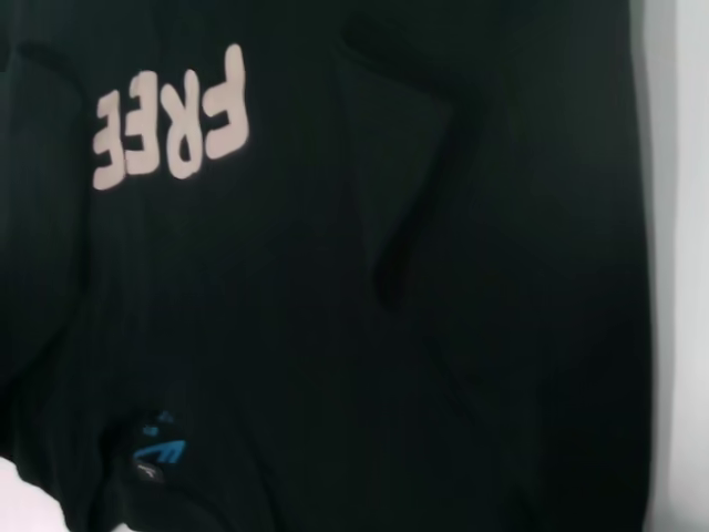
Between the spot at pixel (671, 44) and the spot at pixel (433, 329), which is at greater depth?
the spot at pixel (433, 329)
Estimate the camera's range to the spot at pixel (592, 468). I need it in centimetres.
about 19.3 centimeters
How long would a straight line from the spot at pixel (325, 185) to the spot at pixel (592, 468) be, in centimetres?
about 14.2 centimeters
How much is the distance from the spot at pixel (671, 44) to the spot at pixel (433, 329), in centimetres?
about 11.1 centimeters
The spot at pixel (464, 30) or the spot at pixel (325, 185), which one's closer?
the spot at pixel (464, 30)
